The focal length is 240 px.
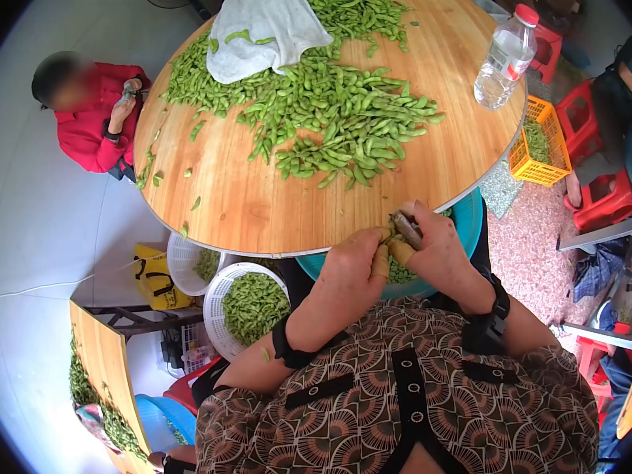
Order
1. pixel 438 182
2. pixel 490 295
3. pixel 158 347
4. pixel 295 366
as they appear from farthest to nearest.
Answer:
pixel 158 347 → pixel 438 182 → pixel 295 366 → pixel 490 295

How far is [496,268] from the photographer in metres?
0.89

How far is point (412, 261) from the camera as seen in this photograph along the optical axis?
0.24 meters

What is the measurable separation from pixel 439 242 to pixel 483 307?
0.314ft

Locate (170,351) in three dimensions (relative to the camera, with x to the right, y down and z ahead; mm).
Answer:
(-789, 620, 1041)

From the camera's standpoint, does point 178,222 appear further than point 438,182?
Yes

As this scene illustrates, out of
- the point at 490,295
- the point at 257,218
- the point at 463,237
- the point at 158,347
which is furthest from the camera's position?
the point at 158,347

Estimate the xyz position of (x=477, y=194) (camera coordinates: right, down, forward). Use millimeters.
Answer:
(325, -84, 407)

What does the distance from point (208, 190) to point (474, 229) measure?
52.7 centimetres

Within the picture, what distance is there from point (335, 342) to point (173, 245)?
44.44 inches

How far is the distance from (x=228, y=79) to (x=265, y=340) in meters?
0.52

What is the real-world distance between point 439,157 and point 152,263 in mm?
1243

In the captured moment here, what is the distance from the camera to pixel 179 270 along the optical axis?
1095 millimetres

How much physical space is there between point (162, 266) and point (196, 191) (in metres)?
0.85

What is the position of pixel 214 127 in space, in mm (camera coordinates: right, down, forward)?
(-222, -236, 460)

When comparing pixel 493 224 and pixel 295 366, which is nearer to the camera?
pixel 295 366

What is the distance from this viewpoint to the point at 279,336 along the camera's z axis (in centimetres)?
26.4

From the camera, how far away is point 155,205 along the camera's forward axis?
1.565 feet

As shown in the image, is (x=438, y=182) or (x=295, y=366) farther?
(x=438, y=182)

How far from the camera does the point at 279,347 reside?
0.26 metres

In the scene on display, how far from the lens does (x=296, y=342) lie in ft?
0.81

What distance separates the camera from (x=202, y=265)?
1203 millimetres

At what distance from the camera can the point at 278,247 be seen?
37.0 centimetres
